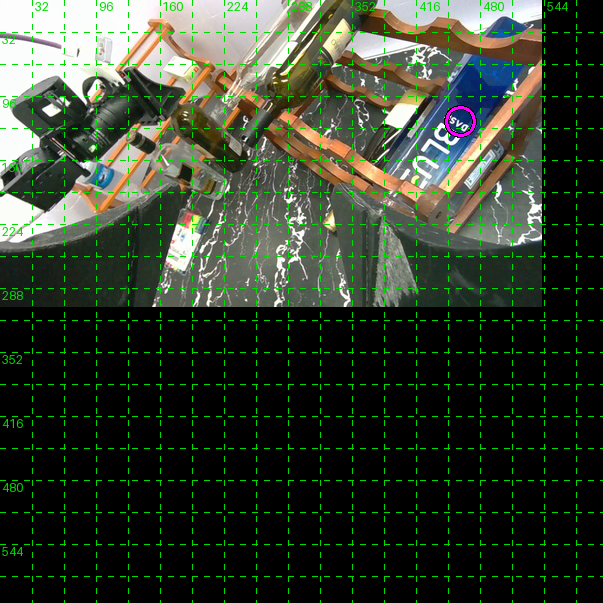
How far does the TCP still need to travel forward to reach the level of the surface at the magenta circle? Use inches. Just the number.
6.8
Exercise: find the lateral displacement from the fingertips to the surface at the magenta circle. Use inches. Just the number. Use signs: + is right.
+9.8
